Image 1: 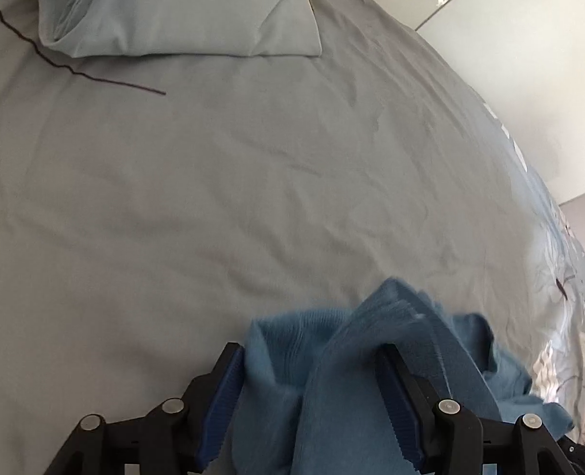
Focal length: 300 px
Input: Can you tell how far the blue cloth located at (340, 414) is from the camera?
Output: approx. 9.8 cm
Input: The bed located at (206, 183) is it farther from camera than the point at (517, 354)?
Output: no
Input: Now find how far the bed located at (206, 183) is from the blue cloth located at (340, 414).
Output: approx. 13.1 cm
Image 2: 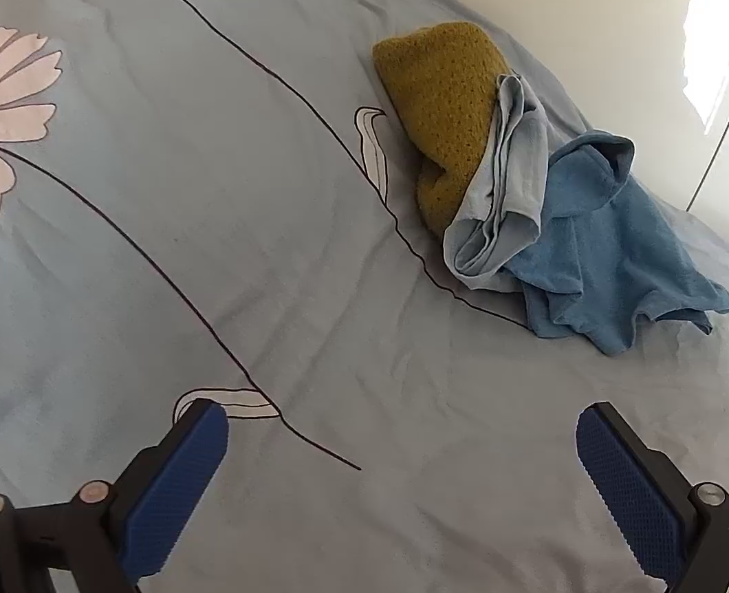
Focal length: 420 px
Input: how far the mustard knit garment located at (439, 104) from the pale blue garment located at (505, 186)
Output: approx. 8.3 cm
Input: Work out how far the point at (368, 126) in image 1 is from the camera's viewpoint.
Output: approx. 24.0 cm
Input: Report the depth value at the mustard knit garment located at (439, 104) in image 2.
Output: approx. 30.4 cm
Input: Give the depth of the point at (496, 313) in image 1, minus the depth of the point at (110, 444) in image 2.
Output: 4.0 cm
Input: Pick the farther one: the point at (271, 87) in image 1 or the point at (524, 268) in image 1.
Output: the point at (524, 268) in image 1
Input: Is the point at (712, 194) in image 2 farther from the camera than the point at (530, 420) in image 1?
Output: yes
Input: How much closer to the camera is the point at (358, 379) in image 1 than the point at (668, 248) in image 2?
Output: 24.3 cm
